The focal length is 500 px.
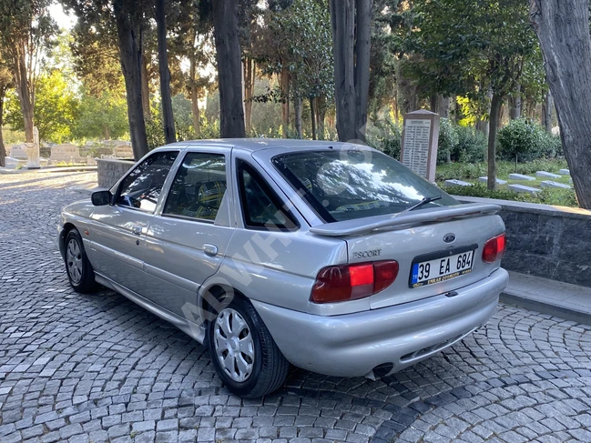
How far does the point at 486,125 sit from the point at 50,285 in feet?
83.3

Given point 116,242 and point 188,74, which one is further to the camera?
point 188,74

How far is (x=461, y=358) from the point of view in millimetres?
3816

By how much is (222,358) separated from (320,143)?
5.75 ft

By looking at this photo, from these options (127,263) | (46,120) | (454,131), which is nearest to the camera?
(127,263)

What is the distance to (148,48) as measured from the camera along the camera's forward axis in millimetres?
22135

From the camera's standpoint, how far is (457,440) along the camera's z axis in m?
2.77

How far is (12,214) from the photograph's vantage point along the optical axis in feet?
35.9

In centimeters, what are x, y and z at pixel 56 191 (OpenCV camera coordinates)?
(-745, -93, 1547)

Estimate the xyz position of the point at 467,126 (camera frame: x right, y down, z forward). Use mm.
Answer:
(7656, -4213, 22148)

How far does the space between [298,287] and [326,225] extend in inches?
15.3

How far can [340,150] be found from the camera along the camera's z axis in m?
3.79

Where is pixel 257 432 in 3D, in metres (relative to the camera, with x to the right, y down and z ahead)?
(-0.22, 1.22, 2.87)

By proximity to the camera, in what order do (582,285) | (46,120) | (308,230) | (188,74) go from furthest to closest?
(46,120) > (188,74) > (582,285) > (308,230)

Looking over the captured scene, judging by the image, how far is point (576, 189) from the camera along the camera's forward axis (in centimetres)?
606

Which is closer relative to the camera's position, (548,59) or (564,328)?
(564,328)

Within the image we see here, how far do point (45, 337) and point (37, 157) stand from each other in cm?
2435

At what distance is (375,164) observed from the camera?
380cm

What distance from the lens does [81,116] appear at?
51605 mm

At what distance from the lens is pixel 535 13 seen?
5.88m

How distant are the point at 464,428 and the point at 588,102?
183 inches

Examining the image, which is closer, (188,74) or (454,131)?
(454,131)

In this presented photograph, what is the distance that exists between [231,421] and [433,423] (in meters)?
1.19
